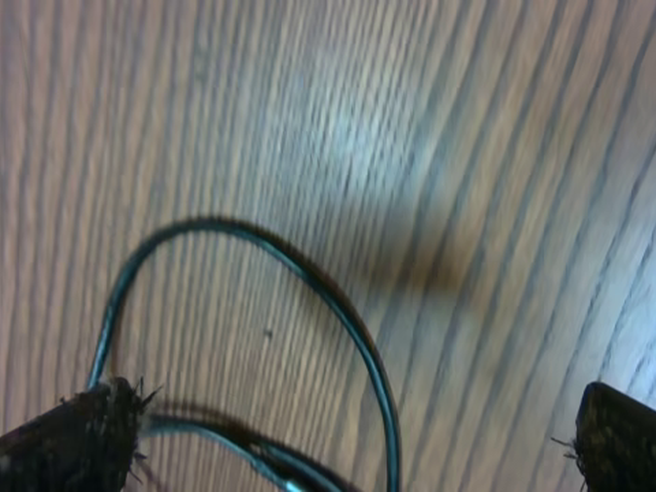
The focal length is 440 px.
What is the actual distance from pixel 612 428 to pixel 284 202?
0.12 meters

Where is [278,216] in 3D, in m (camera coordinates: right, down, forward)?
(-0.018, -0.011, 0.162)

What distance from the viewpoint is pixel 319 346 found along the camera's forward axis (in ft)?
0.56

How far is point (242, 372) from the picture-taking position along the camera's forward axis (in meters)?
0.18

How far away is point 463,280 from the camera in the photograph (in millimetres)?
147

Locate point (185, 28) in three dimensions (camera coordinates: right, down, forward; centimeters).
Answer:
(-4.9, -7.6, 15.7)

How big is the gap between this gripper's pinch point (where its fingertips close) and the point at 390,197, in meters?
0.08

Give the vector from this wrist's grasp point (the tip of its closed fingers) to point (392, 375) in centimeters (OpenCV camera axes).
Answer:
(1.6, 1.3, 6.8)

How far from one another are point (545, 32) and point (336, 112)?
68 mm

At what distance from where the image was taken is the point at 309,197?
157mm

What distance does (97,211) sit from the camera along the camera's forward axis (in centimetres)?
18.6

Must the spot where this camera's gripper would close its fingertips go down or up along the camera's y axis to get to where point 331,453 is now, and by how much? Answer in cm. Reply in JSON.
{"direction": "down", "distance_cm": 4.9}

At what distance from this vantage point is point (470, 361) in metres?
0.15

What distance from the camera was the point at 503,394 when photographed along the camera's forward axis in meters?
0.15

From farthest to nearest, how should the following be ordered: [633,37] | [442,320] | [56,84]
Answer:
[56,84] > [442,320] > [633,37]

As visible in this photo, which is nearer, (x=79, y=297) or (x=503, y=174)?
(x=503, y=174)

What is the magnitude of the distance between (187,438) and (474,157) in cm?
16.8

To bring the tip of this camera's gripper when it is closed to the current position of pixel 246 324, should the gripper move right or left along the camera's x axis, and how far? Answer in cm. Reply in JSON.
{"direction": "left", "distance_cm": 3.9}

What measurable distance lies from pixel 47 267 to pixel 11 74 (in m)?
0.08

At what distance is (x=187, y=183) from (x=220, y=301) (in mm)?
47

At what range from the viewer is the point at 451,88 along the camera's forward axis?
0.444 ft

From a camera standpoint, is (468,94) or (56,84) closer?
(468,94)

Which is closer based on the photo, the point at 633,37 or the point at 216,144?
the point at 633,37

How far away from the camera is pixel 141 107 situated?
169mm

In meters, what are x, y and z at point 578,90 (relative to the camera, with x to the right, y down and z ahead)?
(0.074, -0.046, 0.125)

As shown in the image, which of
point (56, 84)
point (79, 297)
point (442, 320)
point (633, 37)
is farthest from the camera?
point (79, 297)

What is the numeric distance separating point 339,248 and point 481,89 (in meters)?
0.07
